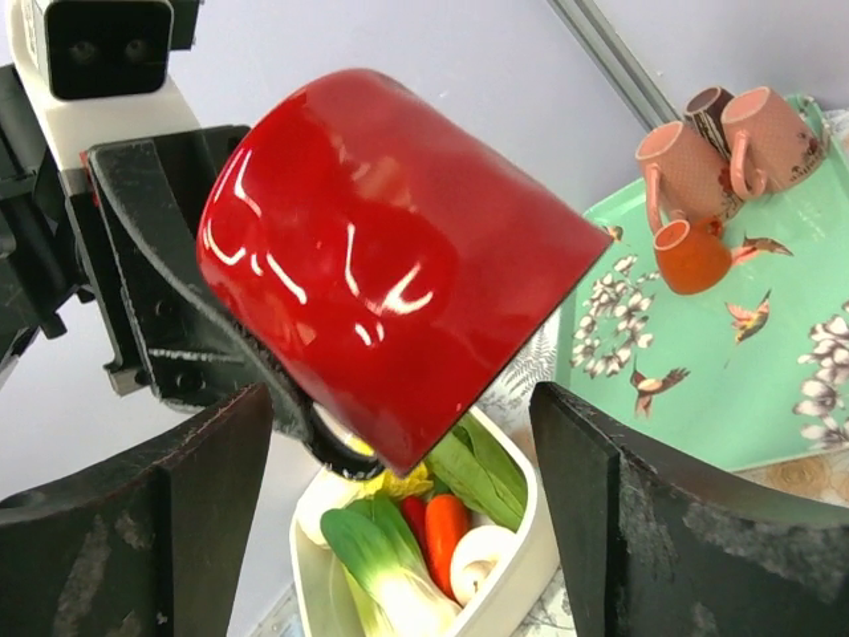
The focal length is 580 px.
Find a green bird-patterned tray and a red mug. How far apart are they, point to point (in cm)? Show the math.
Green bird-patterned tray: pixel (779, 368), depth ~ 44.9 cm
Red mug: pixel (391, 255), depth ~ 11.9 cm
Gap across the image ~ 30.3 cm
Depth gap = 44.9 - 11.9 = 33.0 cm
Straight-line distance = sqrt(gap across the image**2 + depth gap**2) = sqrt(30.3**2 + 33.0**2) = 44.8 cm
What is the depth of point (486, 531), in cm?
50.7
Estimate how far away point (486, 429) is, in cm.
55.4
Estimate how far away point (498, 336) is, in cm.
11.4
